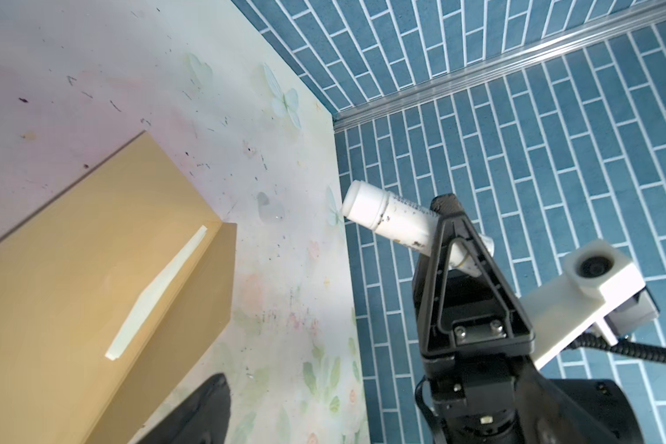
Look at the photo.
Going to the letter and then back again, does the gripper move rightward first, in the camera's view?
no
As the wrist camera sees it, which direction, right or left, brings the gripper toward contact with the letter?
left
